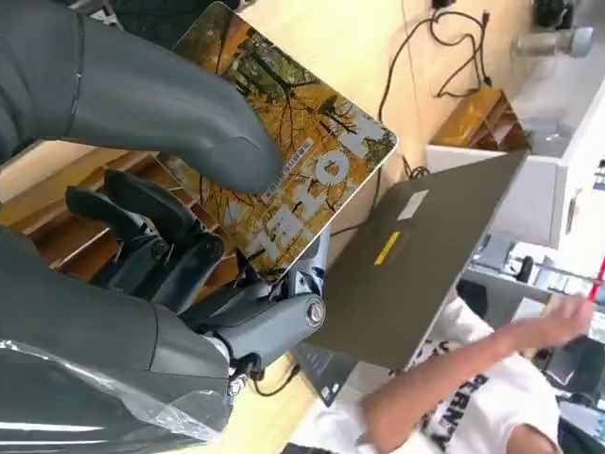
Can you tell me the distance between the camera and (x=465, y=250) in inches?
18.12

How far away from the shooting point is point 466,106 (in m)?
0.781

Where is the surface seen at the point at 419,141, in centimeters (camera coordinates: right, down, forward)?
(20.0, -14.8, 72.1)

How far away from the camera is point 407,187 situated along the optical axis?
658mm

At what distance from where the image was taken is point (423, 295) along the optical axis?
0.460m

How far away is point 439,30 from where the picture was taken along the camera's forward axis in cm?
66.3

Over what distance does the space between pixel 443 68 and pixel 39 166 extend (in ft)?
2.095

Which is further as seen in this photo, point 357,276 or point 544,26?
point 544,26

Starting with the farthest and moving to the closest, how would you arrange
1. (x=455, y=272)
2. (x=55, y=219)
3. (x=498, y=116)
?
(x=498, y=116)
(x=455, y=272)
(x=55, y=219)

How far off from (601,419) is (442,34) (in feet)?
4.754

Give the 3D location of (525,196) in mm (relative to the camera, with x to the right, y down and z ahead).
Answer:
(362, -50, 691)

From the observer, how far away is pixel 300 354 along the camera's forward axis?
2.051 ft

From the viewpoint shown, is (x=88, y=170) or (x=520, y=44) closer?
(x=88, y=170)

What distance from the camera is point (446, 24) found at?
67.3 cm

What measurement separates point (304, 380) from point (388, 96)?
1.534 ft

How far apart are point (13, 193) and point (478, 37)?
784 mm

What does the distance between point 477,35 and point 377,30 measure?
31.6 cm

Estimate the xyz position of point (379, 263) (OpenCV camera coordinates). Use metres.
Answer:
(0.104, 0.050, 0.565)

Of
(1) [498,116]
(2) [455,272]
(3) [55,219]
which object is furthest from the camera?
(1) [498,116]

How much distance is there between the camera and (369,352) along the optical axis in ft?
1.510

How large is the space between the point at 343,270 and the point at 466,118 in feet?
1.247

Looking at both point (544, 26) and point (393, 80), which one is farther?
point (544, 26)

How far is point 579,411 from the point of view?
146.1cm
